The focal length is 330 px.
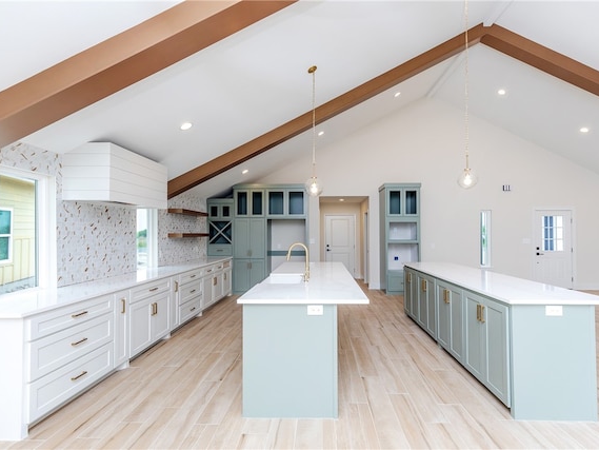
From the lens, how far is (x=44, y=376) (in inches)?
86.9

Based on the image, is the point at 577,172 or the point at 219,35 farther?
the point at 577,172

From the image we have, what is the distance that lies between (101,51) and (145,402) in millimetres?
2521

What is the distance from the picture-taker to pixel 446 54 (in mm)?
4613

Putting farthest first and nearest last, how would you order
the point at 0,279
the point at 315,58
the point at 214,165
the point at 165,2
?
the point at 214,165 > the point at 315,58 > the point at 0,279 > the point at 165,2

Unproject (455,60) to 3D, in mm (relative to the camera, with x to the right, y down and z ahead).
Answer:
(2625, -2767, 5554)

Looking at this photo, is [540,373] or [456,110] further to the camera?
[456,110]

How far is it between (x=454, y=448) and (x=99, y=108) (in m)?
3.55

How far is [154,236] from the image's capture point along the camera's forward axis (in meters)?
4.94

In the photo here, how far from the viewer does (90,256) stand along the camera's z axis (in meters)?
3.45

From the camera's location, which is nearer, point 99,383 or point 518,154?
point 99,383

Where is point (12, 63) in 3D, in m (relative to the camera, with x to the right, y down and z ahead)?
(-1.74, -0.98, 2.00)

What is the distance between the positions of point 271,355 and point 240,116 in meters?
2.86

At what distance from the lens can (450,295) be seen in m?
3.29

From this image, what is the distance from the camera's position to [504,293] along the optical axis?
2437 millimetres

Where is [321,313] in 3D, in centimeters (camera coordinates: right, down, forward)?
(16, 62, 231)

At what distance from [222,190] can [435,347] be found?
479cm

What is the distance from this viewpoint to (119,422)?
2258 millimetres

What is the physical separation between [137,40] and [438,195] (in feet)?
21.3

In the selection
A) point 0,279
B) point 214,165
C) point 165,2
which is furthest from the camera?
point 214,165

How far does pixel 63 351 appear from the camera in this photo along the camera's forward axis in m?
2.36

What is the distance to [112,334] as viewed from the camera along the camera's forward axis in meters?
2.90

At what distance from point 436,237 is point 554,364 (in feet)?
16.7
